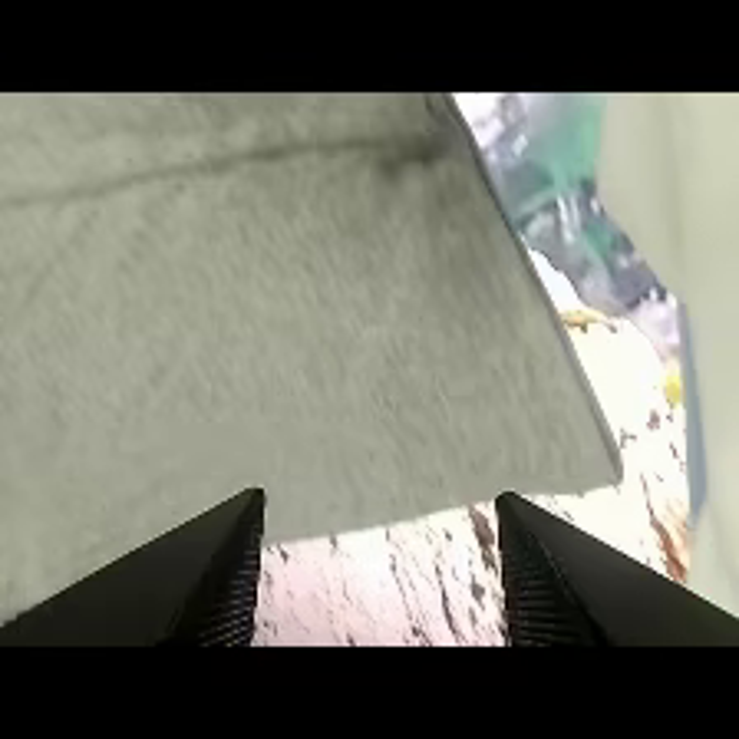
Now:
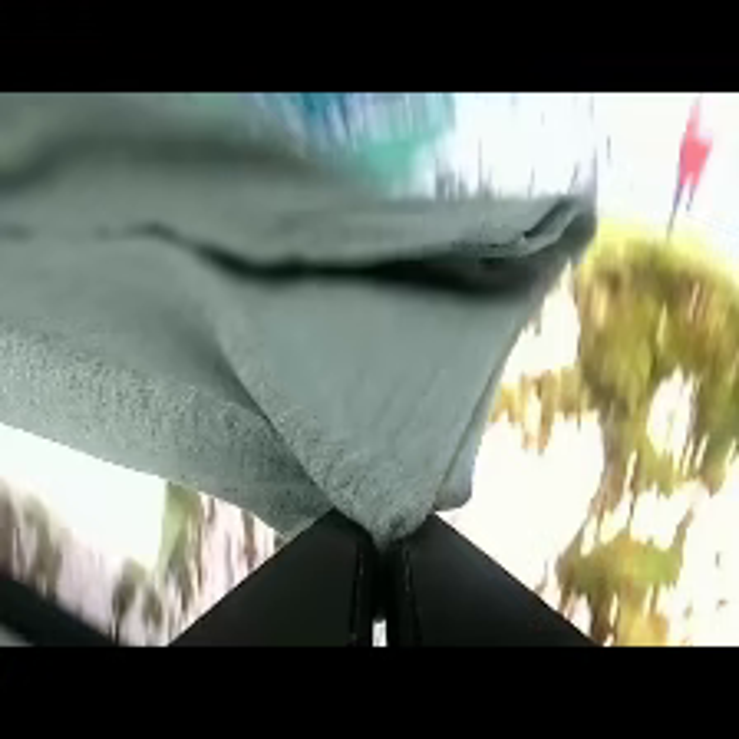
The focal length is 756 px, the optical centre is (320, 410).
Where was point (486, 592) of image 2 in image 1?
on the gripper
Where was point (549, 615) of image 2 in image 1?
on the gripper
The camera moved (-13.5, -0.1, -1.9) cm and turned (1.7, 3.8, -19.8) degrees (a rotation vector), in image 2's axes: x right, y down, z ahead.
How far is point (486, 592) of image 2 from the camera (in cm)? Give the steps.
Match in image 1: it moves with the camera, so can't triangulate
Depth by eye ~ 12.1 cm
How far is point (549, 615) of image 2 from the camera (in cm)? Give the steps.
Match in image 1: it moves with the camera, so can't triangulate
Depth by eye ~ 11.1 cm
